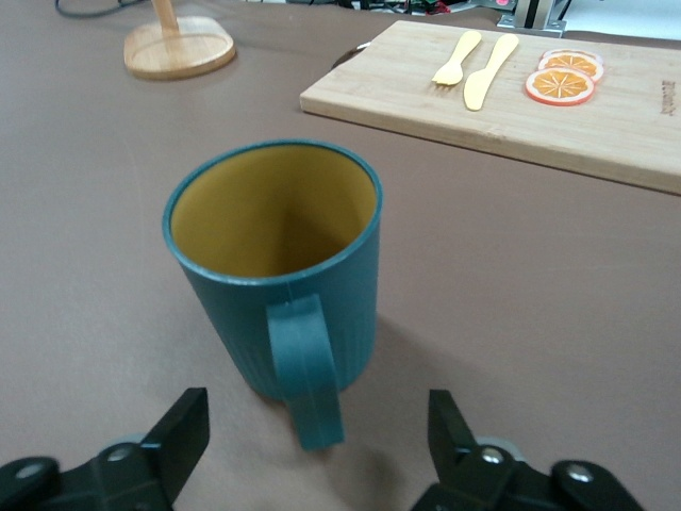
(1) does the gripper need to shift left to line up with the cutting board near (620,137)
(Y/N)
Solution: N
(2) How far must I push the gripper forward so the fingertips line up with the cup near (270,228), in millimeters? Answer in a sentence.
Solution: For the fingertips to be even with the cup near (270,228), the arm must advance 55 mm.
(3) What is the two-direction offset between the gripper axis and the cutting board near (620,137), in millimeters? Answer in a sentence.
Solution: The sideways and vertical offset from the gripper's axis to the cutting board near (620,137) is 225 mm right and 143 mm up.
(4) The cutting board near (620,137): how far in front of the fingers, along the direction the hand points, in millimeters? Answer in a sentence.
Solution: The axial distance from the jaws to the cutting board near (620,137) is 166 mm.
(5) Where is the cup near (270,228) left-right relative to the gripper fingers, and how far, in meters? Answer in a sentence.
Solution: The lateral offset of the cup near (270,228) from the gripper fingertips is 0.03 m left.
